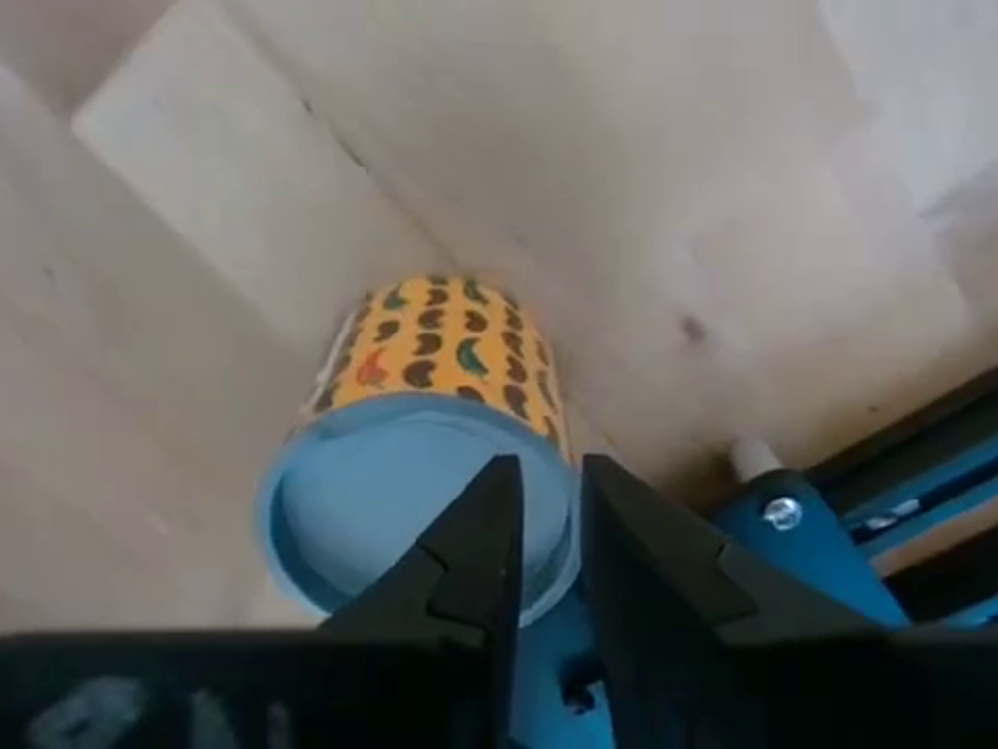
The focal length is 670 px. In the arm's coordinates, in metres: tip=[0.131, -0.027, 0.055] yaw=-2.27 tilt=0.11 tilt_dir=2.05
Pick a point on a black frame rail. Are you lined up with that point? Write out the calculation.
Black frame rail: at (915, 469)
Going straight down, the gripper lands at: (557, 425)
Gap right in the picture: about 0.095 m
Gap up in the picture: about -0.034 m
Picture right, in the arm's axes = (cos(yaw), sin(yaw)) = (cos(-2.27), sin(-2.27)) = (-0.644, -0.765)
Picture up, in the arm's axes = (-sin(yaw), cos(yaw)) = (0.765, -0.644)
Move = gap right * picture right + gap up * picture up = 0.095 * (-0.644, -0.765) + (-0.034) * (0.765, -0.644) = (-0.087, -0.051) m
New position = tip + move = (0.131, -0.027) + (-0.087, -0.051) = (0.044, -0.078) m
Distance to move = sqrt((-0.087)^2 + (-0.051)^2) = 0.101 m
Lined up (within 0.02 m)? 0.101 >= 0.02, so no
